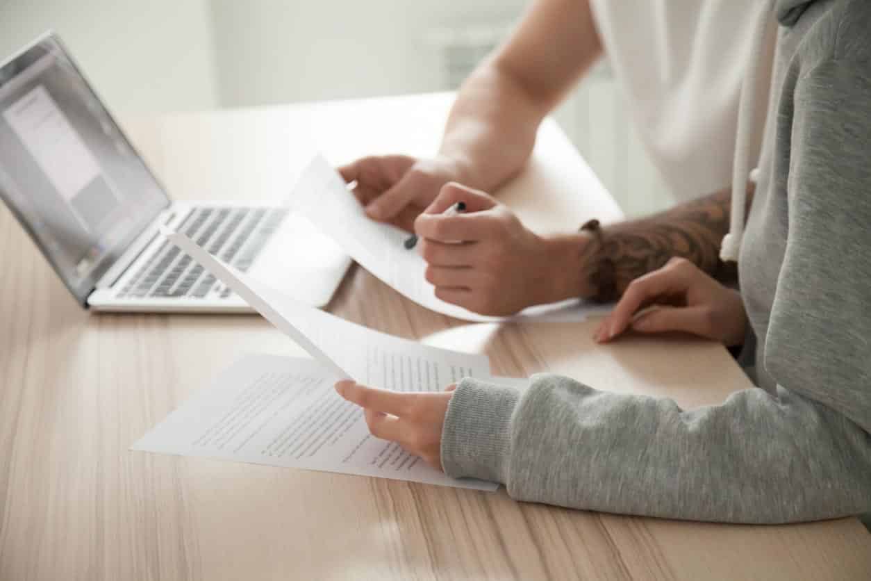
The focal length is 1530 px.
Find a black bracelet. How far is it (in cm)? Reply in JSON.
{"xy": [602, 265], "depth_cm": 133.7}
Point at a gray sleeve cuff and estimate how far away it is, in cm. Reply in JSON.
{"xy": [478, 431], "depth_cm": 107.9}
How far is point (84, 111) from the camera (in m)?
1.416
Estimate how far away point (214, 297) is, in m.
1.315
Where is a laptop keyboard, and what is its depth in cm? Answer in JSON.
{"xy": [215, 239], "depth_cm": 142.6}
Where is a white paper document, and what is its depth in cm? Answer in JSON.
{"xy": [294, 423], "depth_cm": 114.9}
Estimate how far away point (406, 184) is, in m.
1.413
